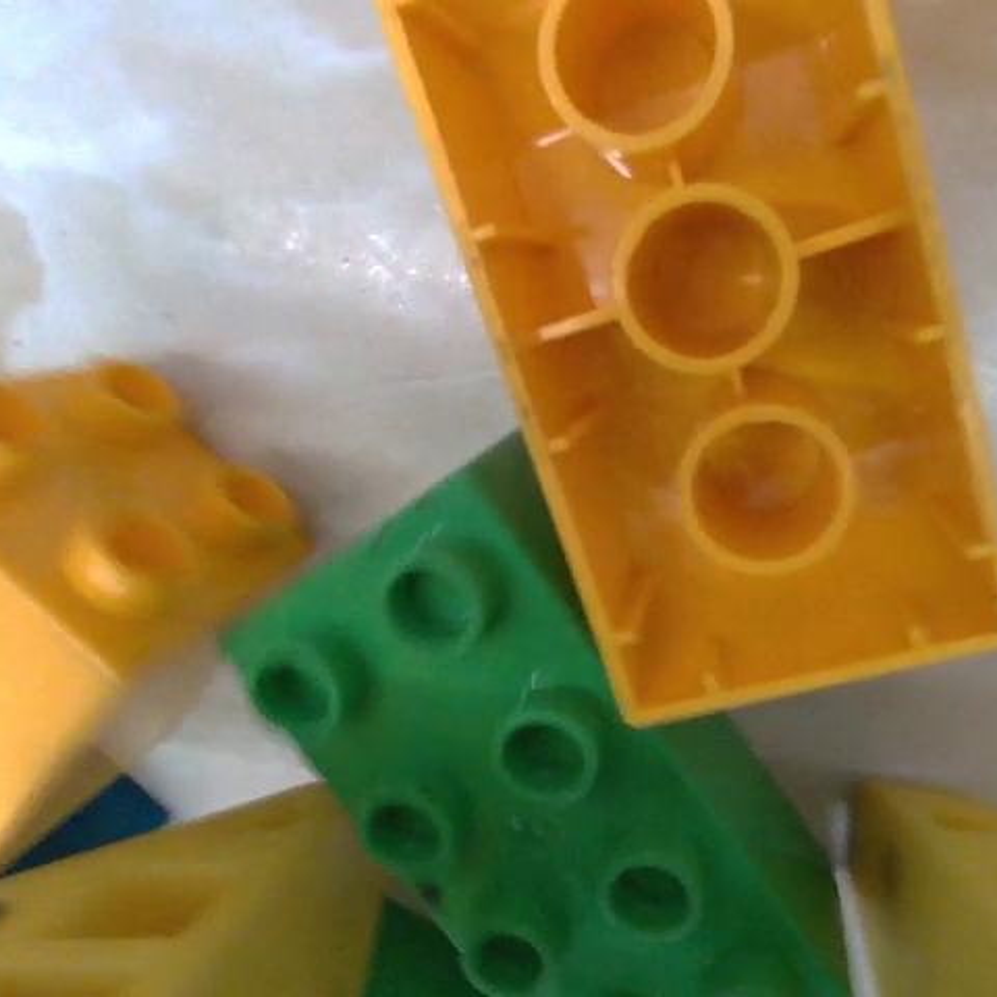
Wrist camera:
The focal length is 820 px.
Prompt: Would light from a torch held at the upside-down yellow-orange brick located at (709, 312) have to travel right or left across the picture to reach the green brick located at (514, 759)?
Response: Left.

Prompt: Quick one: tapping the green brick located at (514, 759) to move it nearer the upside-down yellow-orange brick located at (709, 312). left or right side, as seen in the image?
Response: Left.

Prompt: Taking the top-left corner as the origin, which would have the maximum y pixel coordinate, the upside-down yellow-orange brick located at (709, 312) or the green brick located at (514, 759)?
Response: The green brick.

